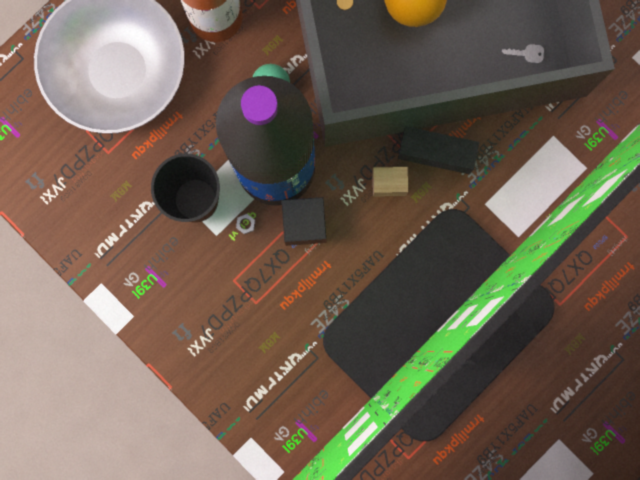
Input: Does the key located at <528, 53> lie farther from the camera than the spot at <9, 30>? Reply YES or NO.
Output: NO
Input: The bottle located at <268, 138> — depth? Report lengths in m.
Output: approx. 0.94 meters
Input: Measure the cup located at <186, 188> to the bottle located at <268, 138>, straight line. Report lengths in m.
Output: approx. 0.29 meters
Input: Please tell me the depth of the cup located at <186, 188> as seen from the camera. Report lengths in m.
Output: approx. 1.20 meters
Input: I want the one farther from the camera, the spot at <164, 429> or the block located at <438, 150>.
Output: the spot at <164, 429>
